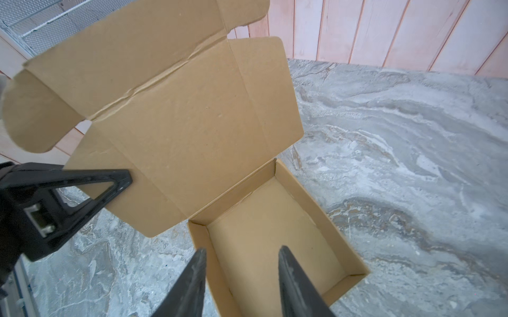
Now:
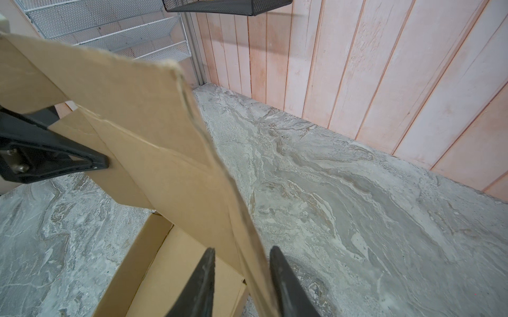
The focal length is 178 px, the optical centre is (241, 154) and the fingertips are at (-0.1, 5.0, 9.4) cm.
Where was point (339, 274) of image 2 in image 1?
[417, 200]
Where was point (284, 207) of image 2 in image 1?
[333, 152]
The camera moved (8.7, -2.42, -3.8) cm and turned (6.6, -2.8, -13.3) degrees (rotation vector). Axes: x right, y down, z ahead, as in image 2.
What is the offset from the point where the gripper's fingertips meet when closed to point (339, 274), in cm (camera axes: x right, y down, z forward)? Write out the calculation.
Same point in image 1: (417, 200)
Lens distortion: small
Without the rotation = (417, 200) rotated by (-6.6, 2.8, 13.3) degrees = (425, 271)
Parallax in x = 425 - 339 = 86 px
Pixels from centre = 425 - 241 = 184 px
Depth = (focal length × move right - pixels from centre × move ahead) / parallax = (178 × 8.7 - 184 × (-3.8)) / 86 = (1548.6 - (-699.2)) / 86 = 2247.8 / 86 = 26.1 cm
Right of the camera ≈ 14.4 cm
Down from the camera ≈ 16.5 cm
From the fingertips = (right, down, depth) - fingertips = (14.4, 16.5, 26.1) - (-0.1, 5.0, 9.4) = (14.5, 11.5, 16.7) cm
If I closed now, would that point be between the fingertips? no
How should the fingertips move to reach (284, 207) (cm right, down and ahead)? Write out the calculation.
Same point in image 1: (333, 152)
Lens distortion: small
Without the rotation = (333, 152) rotated by (-6.6, 2.8, 13.3) degrees = (341, 196)
Parallax in x = 341 - 284 = 57 px
Pixels from centre = 341 - 241 = 100 px
Depth = (focal length × move right - pixels from centre × move ahead) / parallax = (178 × 8.7 - 100 × (-3.8)) / 57 = (1548.6 - (-380)) / 57 = 1928.6 / 57 = 33.8 cm
Right of the camera ≈ 8.2 cm
Down from the camera ≈ 9.4 cm
From the fingertips = (right, down, depth) - fingertips = (8.2, 9.4, 33.8) - (-0.1, 5.0, 9.4) = (8.3, 4.4, 24.4) cm
If I closed now, would that point be between the fingertips? no
